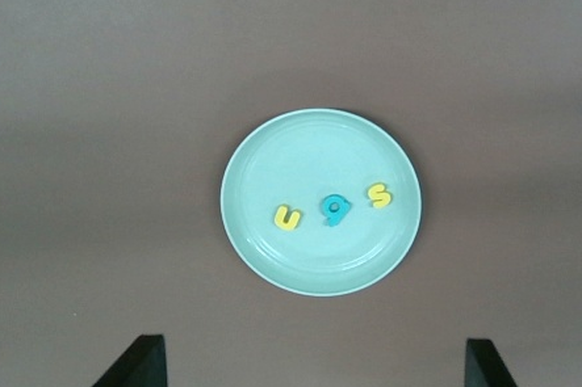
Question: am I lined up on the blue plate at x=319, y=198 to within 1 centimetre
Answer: no

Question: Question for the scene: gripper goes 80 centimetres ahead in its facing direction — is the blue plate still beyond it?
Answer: no

